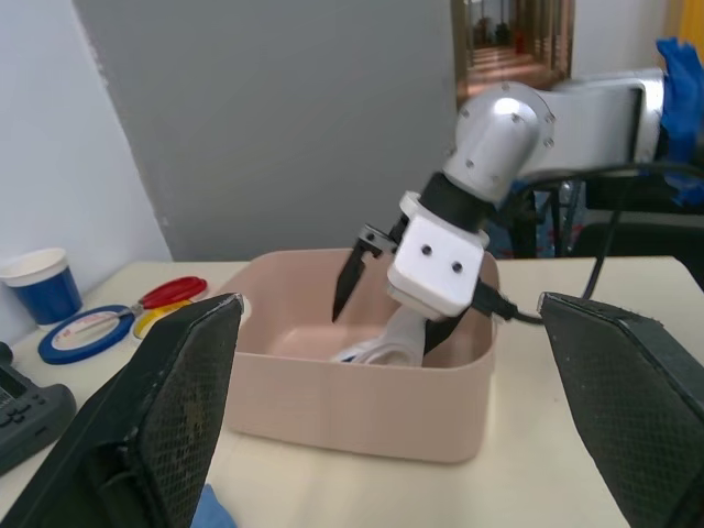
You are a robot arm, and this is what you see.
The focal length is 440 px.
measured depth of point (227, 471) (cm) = 33
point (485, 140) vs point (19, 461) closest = point (485, 140)
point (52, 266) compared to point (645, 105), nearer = point (645, 105)
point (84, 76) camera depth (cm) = 68
